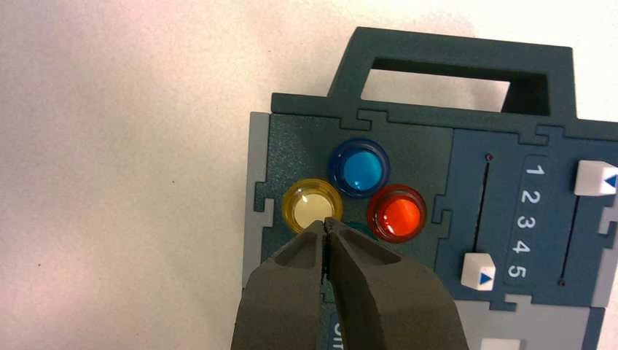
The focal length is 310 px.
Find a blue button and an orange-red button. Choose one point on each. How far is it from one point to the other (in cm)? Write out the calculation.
Blue button: at (359, 168), depth: about 16.0 cm
Orange-red button: at (398, 213), depth: about 16.3 cm
Gap across the image: about 3.2 cm
Depth gap = 16.3 - 16.0 = 0.3 cm
Distance = sqrt(gap across the image^2 + depth gap^2) = sqrt(3.2^2 + 0.3^2) = 3.2 cm
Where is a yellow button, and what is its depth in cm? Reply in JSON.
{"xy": [313, 205], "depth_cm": 16.2}
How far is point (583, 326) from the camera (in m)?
0.186
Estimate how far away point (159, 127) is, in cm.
24.6
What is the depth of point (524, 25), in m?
0.244
